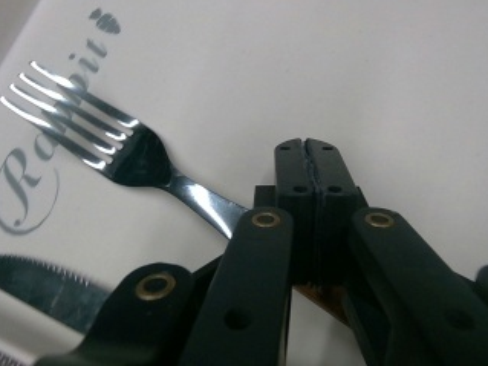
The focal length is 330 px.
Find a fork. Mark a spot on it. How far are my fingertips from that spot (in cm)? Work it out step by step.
Where the fingertips would meet: at (296, 167), depth ≈ 10.8 cm
Fork: at (113, 143), depth ≈ 12.9 cm
Ahead = object depth − fingertip depth = 12.9 − 10.8 = 2.1 cm
Right of the fingertips ≈ -7.0 cm
Down from the fingertips ≈ -1.1 cm
Distance = √(ahead² + right² + down²) = √(2.1² + (-7.0)² + (-1.1)²) = 7.4 cm
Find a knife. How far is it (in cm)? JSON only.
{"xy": [57, 291], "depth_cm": 11.2}
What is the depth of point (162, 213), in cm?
11.7
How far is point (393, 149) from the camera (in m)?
0.111
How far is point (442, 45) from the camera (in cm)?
12.0
